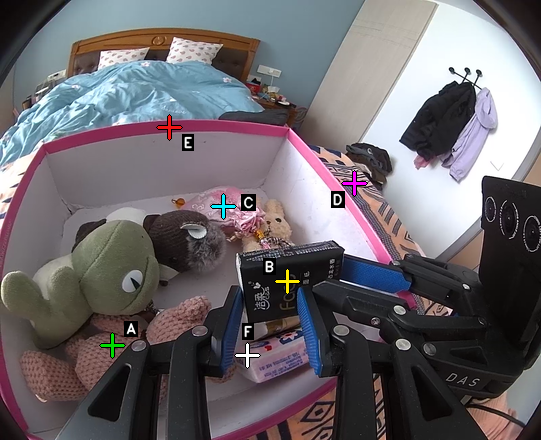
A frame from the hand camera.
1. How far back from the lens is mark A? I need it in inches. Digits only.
3.6
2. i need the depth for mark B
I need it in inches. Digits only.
4.5
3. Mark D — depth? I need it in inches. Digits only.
17.7
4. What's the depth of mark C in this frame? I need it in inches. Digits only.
7.9
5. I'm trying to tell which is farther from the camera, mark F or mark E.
mark E
